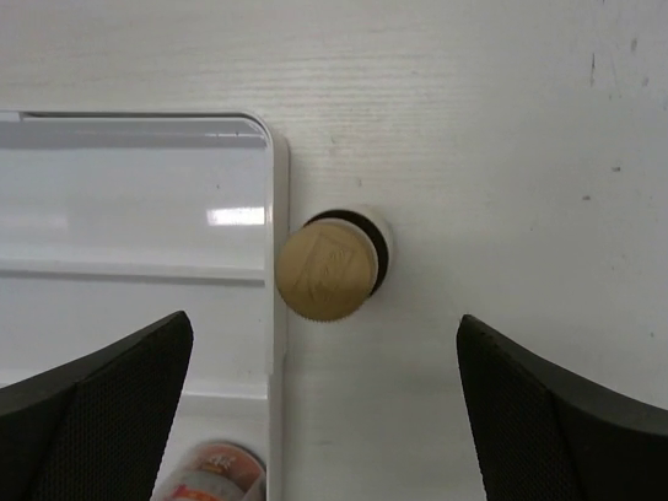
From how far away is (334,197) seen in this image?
281 millimetres

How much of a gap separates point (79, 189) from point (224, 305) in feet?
0.364

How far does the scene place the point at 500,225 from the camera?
272 mm

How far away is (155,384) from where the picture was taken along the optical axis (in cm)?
12.1

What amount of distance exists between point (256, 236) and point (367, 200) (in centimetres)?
6.8

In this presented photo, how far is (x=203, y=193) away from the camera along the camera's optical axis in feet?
0.928

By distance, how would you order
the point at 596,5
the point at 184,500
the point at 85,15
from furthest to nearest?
1. the point at 85,15
2. the point at 596,5
3. the point at 184,500

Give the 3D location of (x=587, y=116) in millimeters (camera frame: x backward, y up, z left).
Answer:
(-264, 74, -140)

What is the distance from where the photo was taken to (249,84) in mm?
282

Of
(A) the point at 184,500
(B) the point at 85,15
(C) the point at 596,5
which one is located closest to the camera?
(A) the point at 184,500

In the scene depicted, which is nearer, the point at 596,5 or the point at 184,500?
the point at 184,500

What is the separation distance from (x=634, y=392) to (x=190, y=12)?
1.109 ft

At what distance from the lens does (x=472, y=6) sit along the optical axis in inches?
10.52

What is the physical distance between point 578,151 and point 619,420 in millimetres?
233

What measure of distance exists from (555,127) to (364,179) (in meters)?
0.110

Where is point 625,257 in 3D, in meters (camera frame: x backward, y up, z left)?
(-0.266, -0.004, -0.165)

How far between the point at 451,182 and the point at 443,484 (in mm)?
182

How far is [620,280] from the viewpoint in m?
0.267

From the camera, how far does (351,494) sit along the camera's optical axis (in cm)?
29.2

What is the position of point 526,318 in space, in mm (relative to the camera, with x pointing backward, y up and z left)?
(-274, -40, -111)

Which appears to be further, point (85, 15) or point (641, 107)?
point (85, 15)

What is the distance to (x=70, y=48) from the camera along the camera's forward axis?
0.960ft

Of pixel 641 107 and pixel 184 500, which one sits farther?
pixel 641 107
